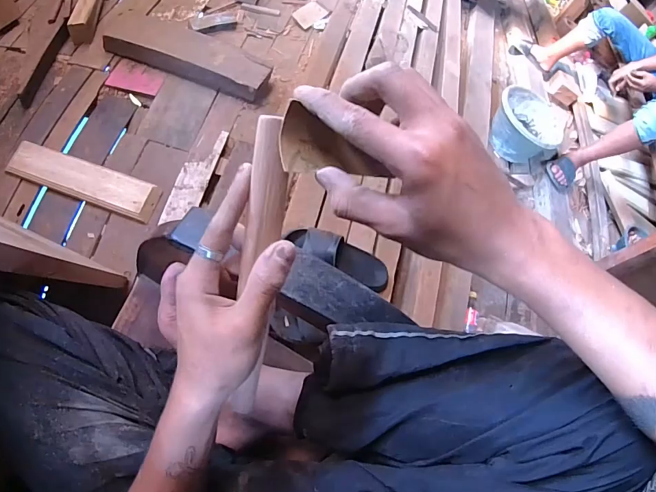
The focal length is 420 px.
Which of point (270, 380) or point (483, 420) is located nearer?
point (483, 420)

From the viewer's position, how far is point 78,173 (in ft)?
3.13

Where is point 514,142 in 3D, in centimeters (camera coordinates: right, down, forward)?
(67.5, -38.8, 140.2)

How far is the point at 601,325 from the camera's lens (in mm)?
219

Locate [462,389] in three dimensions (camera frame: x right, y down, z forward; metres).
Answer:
(0.117, 0.123, 0.338)

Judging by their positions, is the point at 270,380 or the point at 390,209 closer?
the point at 390,209

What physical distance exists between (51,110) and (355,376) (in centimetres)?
119.7

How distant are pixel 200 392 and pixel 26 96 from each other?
120.7 cm

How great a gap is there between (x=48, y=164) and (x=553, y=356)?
1166 millimetres

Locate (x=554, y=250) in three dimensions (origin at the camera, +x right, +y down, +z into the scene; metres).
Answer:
(0.140, 0.000, 0.234)

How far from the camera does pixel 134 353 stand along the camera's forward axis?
464mm

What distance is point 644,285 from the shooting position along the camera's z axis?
1224 mm

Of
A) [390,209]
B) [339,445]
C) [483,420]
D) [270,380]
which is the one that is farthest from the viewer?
[270,380]

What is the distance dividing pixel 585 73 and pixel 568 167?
954 mm

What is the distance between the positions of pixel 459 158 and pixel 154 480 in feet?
1.05

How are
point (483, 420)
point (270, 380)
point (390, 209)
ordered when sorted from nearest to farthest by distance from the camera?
1. point (390, 209)
2. point (483, 420)
3. point (270, 380)

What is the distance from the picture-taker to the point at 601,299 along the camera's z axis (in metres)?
0.22

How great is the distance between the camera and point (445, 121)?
0.734ft

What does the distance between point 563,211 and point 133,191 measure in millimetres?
1396

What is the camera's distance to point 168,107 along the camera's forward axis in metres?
1.15

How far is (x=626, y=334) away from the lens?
21.5cm

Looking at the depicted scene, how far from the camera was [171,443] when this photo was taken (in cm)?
27.9
